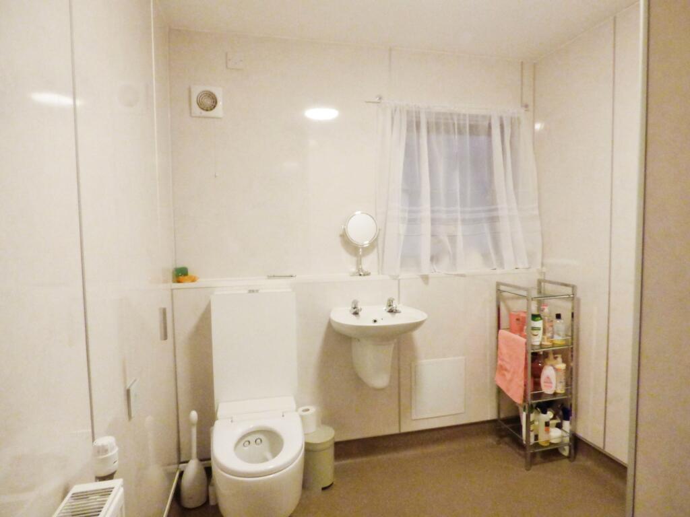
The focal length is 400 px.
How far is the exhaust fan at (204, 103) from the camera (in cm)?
210.0
